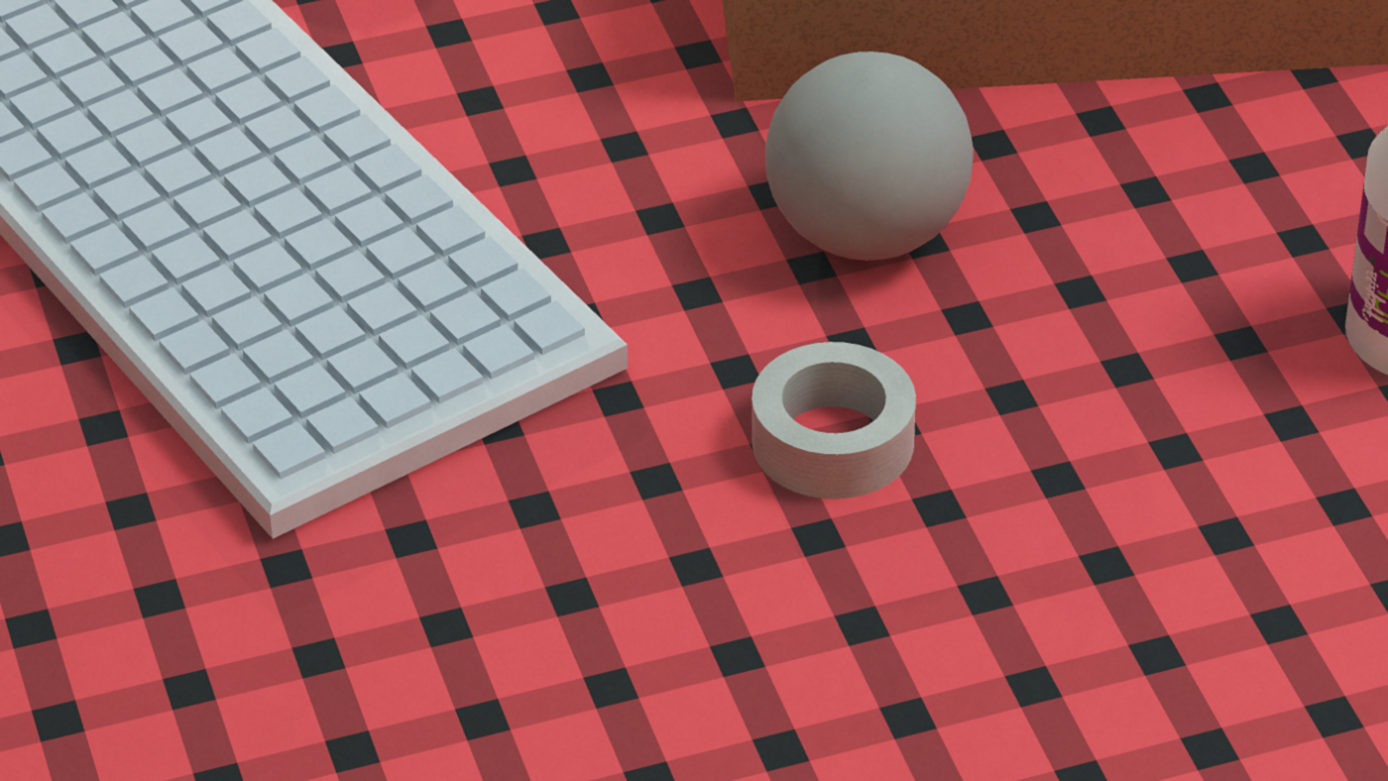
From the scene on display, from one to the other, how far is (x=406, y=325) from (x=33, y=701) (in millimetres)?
177

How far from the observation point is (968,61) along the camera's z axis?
55.74 inches

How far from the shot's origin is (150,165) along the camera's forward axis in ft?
4.499

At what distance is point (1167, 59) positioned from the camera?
1422 millimetres

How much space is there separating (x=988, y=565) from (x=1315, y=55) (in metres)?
0.266

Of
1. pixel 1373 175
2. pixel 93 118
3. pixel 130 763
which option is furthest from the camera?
pixel 93 118

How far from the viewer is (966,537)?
1.267 m

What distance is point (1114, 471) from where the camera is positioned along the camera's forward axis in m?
1.287

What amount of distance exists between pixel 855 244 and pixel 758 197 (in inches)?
2.47

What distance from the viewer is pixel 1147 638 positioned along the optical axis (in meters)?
1.235

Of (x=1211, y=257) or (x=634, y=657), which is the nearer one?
(x=634, y=657)

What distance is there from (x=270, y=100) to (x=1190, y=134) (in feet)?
1.008

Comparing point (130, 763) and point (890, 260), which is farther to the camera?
point (890, 260)

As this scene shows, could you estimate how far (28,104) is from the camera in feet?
4.576

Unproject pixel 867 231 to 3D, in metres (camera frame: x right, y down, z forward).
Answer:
(0.055, -0.050, 1.324)

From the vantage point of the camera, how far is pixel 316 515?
127.2 cm

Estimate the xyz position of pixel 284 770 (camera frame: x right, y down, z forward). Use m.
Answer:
(-0.117, 0.109, 1.201)

